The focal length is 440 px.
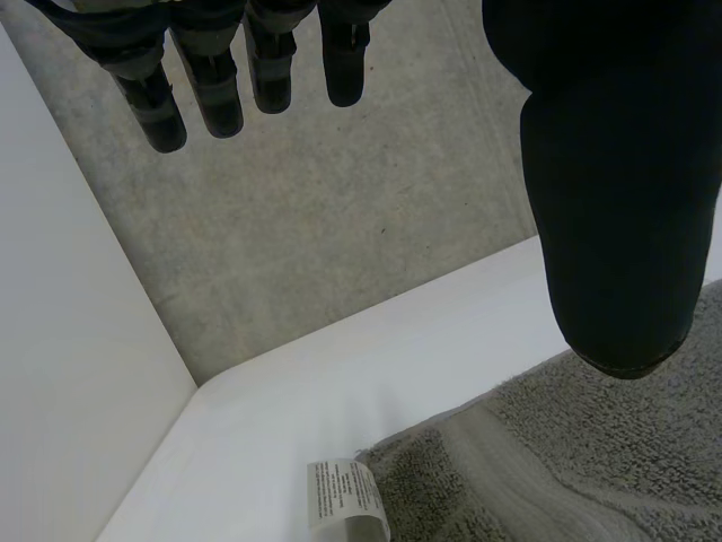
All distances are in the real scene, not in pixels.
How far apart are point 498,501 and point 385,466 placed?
9.0 cm

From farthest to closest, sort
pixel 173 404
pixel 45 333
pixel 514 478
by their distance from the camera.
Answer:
1. pixel 173 404
2. pixel 45 333
3. pixel 514 478

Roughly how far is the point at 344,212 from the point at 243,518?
438 mm

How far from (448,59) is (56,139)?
543mm

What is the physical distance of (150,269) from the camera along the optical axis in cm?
65.1

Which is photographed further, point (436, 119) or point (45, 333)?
point (436, 119)

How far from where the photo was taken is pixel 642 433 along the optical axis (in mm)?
234

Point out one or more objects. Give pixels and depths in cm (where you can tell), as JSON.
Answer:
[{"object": "towel", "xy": [565, 463], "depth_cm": 23.7}, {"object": "white label", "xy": [346, 498]}]

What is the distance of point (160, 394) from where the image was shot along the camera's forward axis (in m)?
0.565

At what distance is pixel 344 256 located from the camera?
2.192ft

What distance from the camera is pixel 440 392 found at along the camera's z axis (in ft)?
1.187

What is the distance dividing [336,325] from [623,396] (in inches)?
17.43

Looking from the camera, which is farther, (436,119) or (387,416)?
(436,119)

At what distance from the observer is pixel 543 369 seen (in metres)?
0.328

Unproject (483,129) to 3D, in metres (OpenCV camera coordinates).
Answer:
(0.177, -0.213, 0.646)

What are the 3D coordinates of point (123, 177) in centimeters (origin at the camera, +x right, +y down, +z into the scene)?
(-33.9, -13.8, 62.5)

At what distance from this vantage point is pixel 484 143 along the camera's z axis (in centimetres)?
65.1

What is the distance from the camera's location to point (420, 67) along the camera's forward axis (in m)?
0.624
